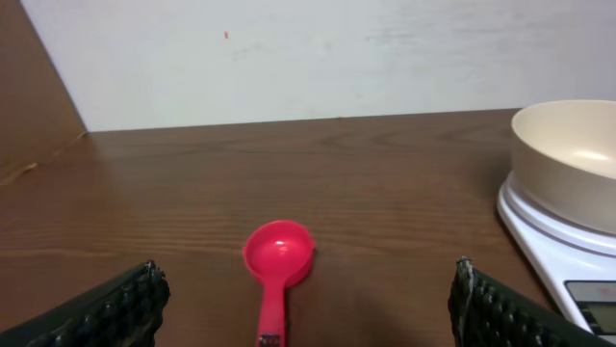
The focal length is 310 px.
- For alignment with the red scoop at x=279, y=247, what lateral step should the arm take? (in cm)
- Left 3.1 centimetres
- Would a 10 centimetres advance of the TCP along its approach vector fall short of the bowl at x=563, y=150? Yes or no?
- Yes
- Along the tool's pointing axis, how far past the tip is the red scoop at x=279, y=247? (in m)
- 0.179 metres
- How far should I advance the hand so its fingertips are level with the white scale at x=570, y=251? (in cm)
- 13.7 centimetres
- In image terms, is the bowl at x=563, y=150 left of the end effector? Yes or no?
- No
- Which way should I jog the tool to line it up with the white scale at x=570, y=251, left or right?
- Right
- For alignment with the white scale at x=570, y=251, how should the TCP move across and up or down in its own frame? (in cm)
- Right 22.1 centimetres and down 10.2 centimetres
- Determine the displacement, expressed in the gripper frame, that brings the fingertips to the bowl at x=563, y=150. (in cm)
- Right 28.0 centimetres, down 5.6 centimetres and forward 24.9 centimetres
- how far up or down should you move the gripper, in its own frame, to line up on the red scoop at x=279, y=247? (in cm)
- Down 13.2 centimetres
